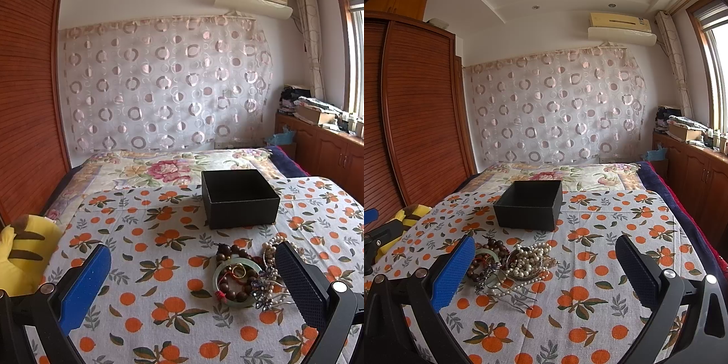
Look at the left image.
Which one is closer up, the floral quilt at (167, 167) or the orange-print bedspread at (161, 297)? the orange-print bedspread
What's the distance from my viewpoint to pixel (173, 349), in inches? 6.6in
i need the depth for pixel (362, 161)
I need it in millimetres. 1016mm
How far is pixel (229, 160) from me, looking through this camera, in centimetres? 135.5cm
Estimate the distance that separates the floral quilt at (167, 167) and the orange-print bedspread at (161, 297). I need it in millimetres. 1082mm
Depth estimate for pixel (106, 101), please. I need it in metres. 1.954m
